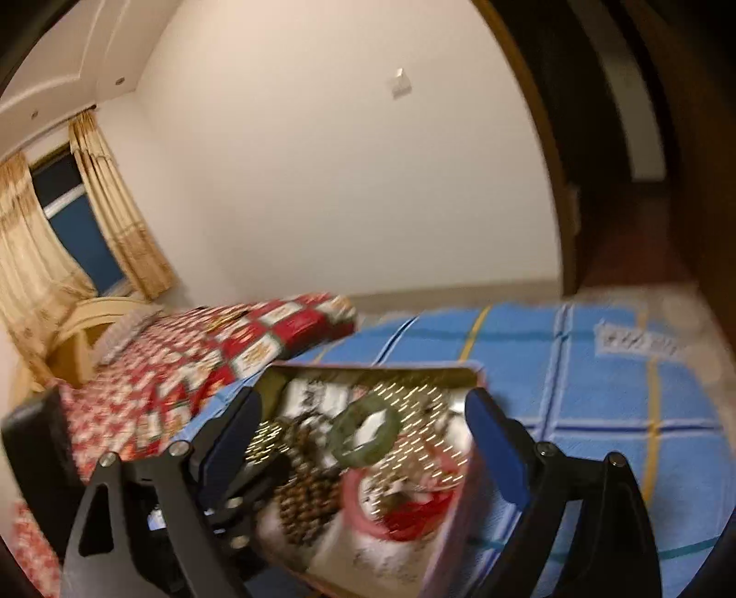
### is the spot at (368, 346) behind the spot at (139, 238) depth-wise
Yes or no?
No

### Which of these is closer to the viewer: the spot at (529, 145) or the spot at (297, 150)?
Of the spot at (529, 145) and the spot at (297, 150), nearest the camera position is the spot at (529, 145).

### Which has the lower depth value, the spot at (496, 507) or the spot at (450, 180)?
The spot at (496, 507) and the spot at (450, 180) differ in depth, and the closer of them is the spot at (496, 507).

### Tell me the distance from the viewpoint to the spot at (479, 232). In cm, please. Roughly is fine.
Measured from the camera, the spot at (479, 232) is 110 cm away.

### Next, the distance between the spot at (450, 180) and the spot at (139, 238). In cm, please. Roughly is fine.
The spot at (139, 238) lies at a distance from the spot at (450, 180) of about 214 cm.

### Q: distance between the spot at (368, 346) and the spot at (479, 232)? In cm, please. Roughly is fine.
The spot at (368, 346) and the spot at (479, 232) are 102 cm apart.

